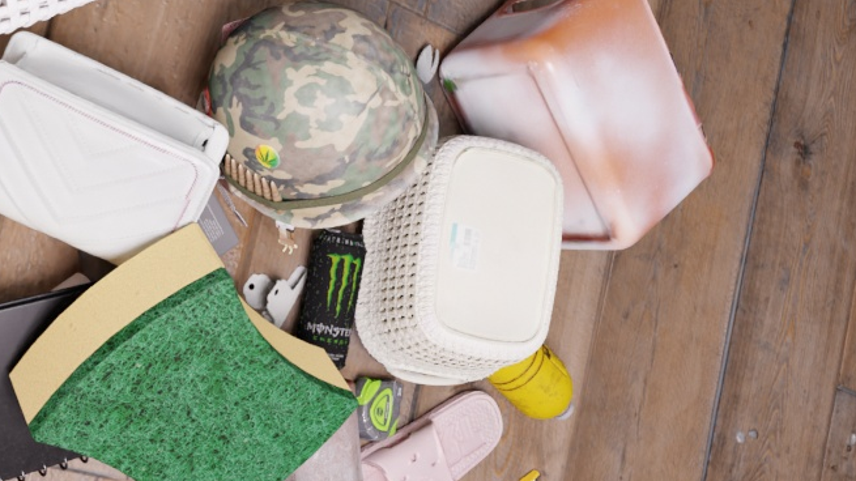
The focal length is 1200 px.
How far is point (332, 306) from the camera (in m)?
1.138
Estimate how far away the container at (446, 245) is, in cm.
117.3
